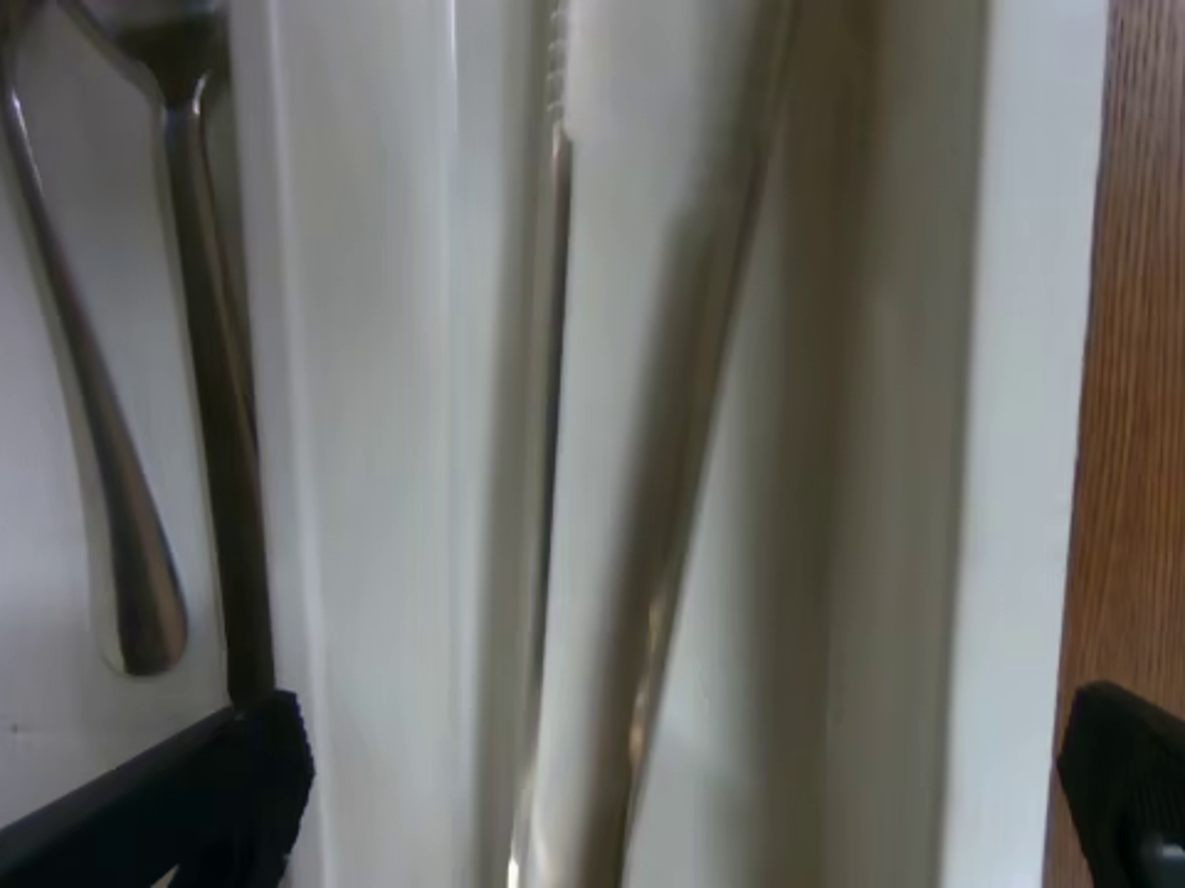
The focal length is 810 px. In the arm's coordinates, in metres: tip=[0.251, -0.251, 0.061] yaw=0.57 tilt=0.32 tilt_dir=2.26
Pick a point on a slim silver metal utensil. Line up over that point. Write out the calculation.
Slim silver metal utensil: at (149, 603)
Spot straight below the gripper: (700, 568)
Error right in the picture ≈ -0.114 m
Error up in the picture ≈ -0.010 m
Picture right, in the arm's axes = (cos(yaw), sin(yaw)) = (cos(0.57), sin(0.57)) = (0.842, 0.540)
Picture up, in the arm's axes = (-sin(yaw), cos(yaw)) = (-0.540, 0.842)
Move = error right × picture right + error up × picture up = -0.114 × (0.842, 0.540) + (-0.010) × (-0.540, 0.842) = (-0.091, -0.070) m
New position = tip + move = (0.251, -0.251) + (-0.091, -0.070) = (0.160, -0.321) m
Distance to move = √((-0.091)² + (-0.070)²) = 0.115 m
Already lined up (within 0.02 m)? 0.115 ≥ 0.02, so no
